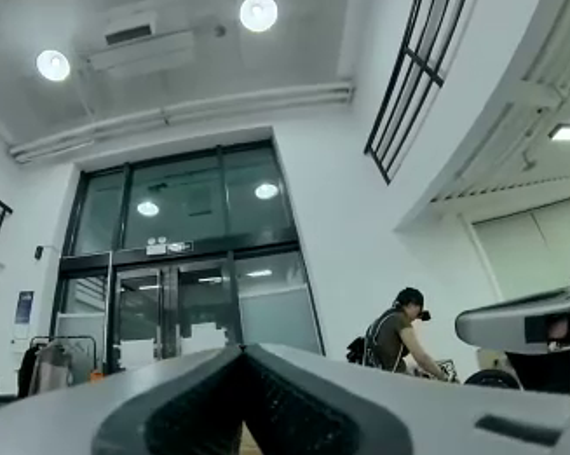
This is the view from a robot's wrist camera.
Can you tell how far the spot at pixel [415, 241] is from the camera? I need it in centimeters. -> 346.5cm.
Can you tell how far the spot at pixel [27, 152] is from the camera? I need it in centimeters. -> 336.9cm.
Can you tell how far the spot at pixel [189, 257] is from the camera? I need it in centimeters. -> 337.5cm.
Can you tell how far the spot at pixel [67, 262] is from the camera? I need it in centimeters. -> 317.3cm.
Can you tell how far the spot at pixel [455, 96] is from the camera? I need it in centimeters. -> 200.9cm.
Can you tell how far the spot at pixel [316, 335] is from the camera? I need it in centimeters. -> 314.2cm.
